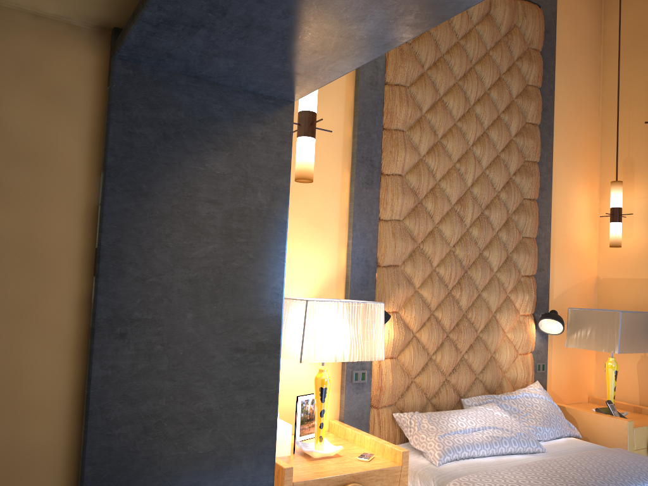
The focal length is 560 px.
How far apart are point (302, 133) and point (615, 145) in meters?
3.43

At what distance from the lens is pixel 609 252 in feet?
15.6

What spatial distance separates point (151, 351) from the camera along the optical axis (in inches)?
63.7

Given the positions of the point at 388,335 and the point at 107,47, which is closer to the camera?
the point at 107,47

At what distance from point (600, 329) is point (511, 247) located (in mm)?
855

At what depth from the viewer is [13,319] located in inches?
58.0

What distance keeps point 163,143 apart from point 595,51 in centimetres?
454

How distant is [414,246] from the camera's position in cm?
366

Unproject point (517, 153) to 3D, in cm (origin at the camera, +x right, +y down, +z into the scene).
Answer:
(144, -75, 418)

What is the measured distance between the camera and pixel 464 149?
3.91 meters

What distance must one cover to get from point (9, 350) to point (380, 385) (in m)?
2.40

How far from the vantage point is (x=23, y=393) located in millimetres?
1481

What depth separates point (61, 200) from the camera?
1539 millimetres

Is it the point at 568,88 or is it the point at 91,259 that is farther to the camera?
the point at 568,88

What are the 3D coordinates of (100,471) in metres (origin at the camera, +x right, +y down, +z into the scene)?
(-0.61, 0.59, 1.54)

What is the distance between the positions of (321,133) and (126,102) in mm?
1908

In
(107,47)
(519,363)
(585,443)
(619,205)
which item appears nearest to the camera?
(107,47)

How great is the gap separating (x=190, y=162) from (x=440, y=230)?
2.42 meters

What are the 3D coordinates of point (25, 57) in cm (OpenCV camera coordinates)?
(-80, -53, 150)

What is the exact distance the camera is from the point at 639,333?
13.2 ft

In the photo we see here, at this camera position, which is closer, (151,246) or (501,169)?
(151,246)

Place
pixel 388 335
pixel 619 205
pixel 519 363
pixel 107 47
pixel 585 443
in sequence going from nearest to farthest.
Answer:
pixel 107 47
pixel 388 335
pixel 585 443
pixel 519 363
pixel 619 205

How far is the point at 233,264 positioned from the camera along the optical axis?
1.76 metres
